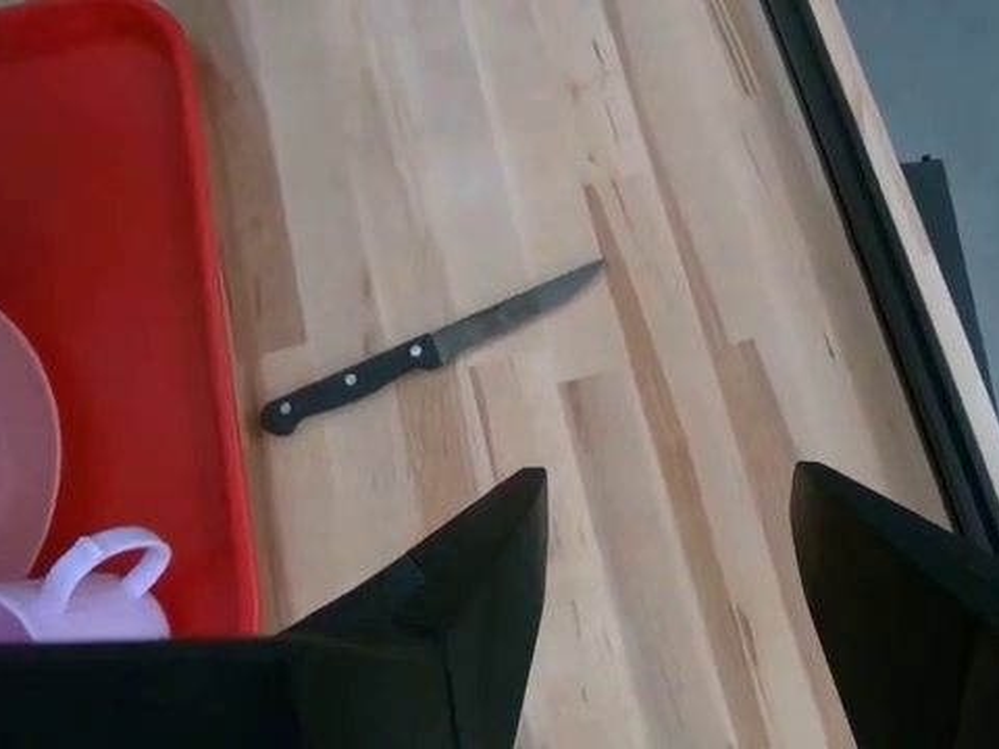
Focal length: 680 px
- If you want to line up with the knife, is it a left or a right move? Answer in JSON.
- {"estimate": "left"}
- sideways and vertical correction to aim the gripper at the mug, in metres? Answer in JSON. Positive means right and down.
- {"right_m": -0.250, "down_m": 0.148}
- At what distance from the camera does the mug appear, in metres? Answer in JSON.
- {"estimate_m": 0.302}
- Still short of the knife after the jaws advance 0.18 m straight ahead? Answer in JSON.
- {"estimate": true}
